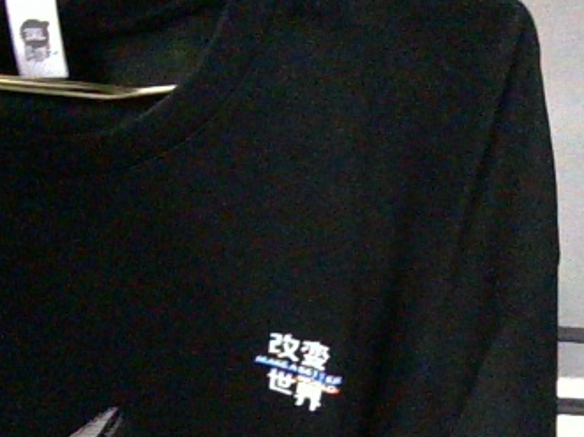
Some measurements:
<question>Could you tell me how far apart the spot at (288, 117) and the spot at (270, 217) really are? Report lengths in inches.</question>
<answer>1.6in</answer>
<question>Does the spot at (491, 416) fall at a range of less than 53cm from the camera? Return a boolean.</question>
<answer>True</answer>
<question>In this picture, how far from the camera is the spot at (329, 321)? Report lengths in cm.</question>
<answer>30.0cm</answer>
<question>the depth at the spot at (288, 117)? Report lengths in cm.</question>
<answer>27.7cm</answer>
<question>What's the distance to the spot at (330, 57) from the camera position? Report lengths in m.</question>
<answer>0.275m</answer>
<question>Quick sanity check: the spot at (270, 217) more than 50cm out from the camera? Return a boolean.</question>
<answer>False</answer>
